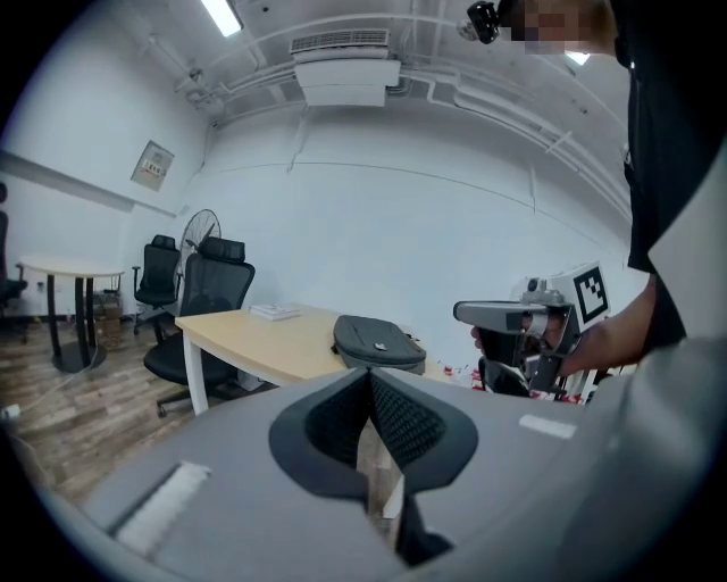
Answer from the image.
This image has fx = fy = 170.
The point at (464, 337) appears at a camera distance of 1.30 metres.
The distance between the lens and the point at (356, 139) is 1.40 metres.
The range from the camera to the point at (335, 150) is 1.42 metres.
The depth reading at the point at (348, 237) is 1.39 metres.
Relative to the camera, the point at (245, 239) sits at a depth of 1.47 metres.
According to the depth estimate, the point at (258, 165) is 1.47 metres from the camera.
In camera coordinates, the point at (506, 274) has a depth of 1.28 metres.
